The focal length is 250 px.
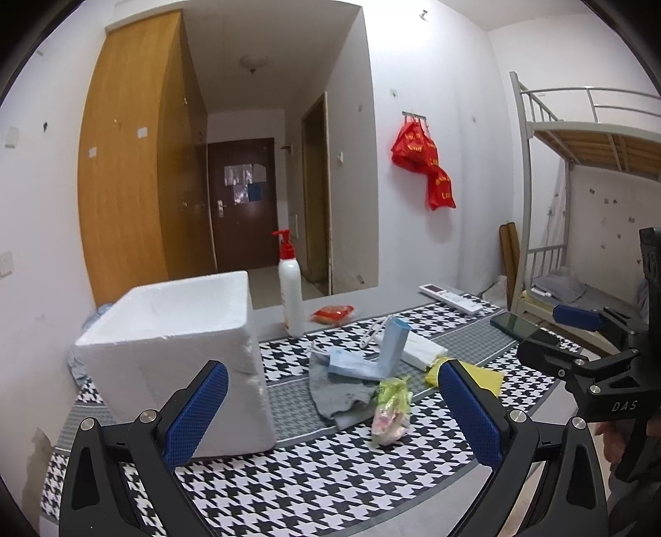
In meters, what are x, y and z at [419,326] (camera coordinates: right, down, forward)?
(0.179, 0.080, 0.497)

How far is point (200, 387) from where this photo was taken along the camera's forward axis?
0.273 feet

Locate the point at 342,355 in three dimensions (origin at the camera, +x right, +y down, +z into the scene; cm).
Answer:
(1.4, 9.8, 35.7)

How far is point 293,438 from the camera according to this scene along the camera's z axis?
0.26m

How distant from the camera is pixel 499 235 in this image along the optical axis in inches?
78.08

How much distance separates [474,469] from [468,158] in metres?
2.09

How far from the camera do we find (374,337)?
440mm

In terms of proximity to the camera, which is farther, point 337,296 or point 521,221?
point 521,221

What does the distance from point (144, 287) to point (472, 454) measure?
18.38 inches

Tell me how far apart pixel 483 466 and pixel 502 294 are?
7.356 ft

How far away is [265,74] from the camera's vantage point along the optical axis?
81.29 inches

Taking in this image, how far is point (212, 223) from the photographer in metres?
3.47

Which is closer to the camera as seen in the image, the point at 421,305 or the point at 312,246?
the point at 421,305

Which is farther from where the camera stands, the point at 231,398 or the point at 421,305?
the point at 421,305

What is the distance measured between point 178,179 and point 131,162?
0.60 metres

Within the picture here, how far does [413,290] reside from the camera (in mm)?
691

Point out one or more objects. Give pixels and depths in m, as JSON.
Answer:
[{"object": "floral pouch", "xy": [391, 409], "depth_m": 0.253}, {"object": "bunk bed", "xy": [526, 186], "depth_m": 1.034}, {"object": "grey cloth", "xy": [339, 393], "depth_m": 0.330}]

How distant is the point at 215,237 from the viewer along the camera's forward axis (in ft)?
11.64
